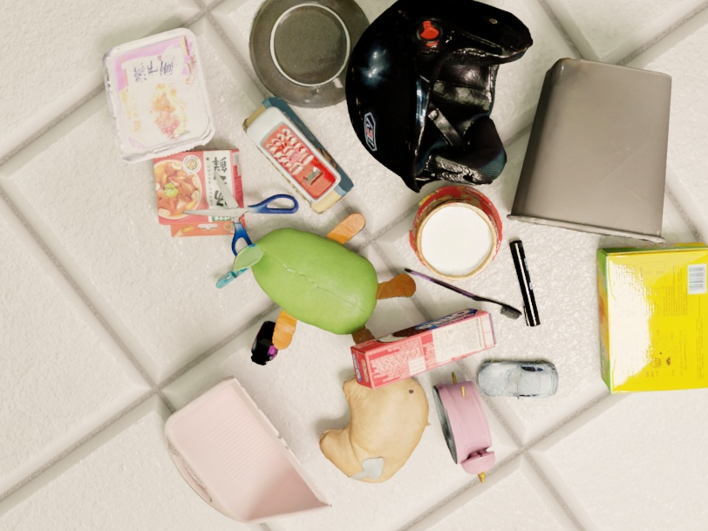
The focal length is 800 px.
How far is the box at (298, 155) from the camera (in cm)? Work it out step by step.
Edge pixels: (257, 108), (337, 202)
True size ≈ 17.3 cm
Size in the image = √((337 - 257)² + (202 - 108)²) = 123 px
Distance from the camera = focal length × true size / size in the image = 800 × 17.3 / 123 = 112.5 cm
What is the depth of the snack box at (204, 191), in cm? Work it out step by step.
Edge pixels: (155, 193), (243, 193)
True size ≈ 12.6 cm
Size in the image = 243 - 155 = 88 px
Distance from the camera = focal length × true size / size in the image = 800 × 12.6 / 88 = 114.5 cm
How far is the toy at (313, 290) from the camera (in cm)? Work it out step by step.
Edge pixels: (273, 346), (409, 277)
True size ≈ 22.0 cm
Size in the image = √((409 - 273)² + (346 - 277)²) = 153 px
Distance from the camera = focal length × true size / size in the image = 800 × 22.0 / 153 = 115.0 cm
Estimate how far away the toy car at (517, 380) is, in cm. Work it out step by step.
Edge pixels: (476, 378), (558, 378)
True size ≈ 12.3 cm
Size in the image = 558 - 476 = 82 px
Distance from the camera = focal length × true size / size in the image = 800 × 12.3 / 82 = 120.0 cm
